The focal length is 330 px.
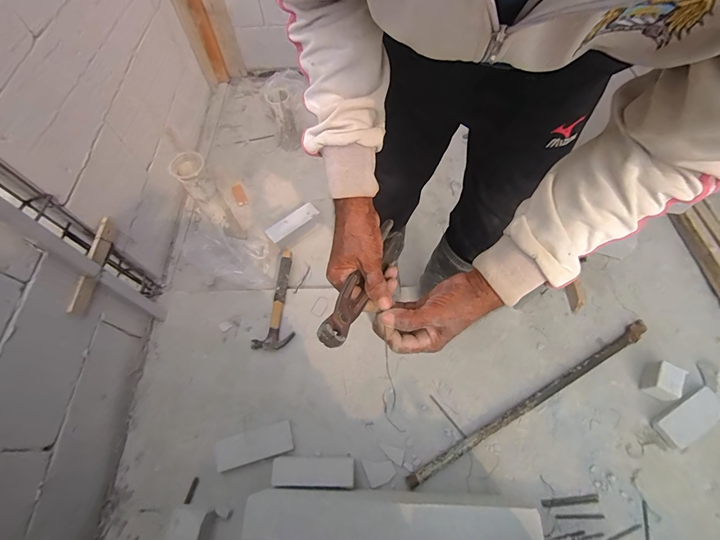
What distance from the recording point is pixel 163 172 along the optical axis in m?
1.169

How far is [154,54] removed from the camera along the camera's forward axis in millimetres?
1169

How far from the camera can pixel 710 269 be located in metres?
1.088

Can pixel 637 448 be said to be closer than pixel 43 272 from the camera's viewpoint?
No

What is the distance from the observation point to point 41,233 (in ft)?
2.332

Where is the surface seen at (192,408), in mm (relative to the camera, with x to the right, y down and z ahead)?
(-481, 398, 957)

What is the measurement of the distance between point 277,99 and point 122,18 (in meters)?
0.511

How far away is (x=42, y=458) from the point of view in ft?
2.291

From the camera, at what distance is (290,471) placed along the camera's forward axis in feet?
2.814

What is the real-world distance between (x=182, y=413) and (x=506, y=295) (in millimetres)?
960

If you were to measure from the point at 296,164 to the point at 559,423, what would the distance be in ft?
4.333

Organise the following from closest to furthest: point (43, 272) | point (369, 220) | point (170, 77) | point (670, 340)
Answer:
point (369, 220) → point (43, 272) → point (670, 340) → point (170, 77)

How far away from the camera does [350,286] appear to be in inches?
14.57

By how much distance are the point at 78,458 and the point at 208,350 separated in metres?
0.373

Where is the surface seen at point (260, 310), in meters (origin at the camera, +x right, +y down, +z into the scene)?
(-0.327, 0.134, 1.093)

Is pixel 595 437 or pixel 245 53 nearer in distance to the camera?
pixel 595 437

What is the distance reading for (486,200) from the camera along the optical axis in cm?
59.9

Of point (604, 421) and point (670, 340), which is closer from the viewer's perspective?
point (604, 421)

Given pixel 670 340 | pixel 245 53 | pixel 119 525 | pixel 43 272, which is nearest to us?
pixel 43 272

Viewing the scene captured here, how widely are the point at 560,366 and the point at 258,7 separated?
5.940 feet

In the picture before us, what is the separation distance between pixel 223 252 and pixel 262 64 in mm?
1050

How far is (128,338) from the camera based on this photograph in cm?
96.9

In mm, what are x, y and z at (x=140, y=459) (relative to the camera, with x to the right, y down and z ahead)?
(-596, 514, 905)
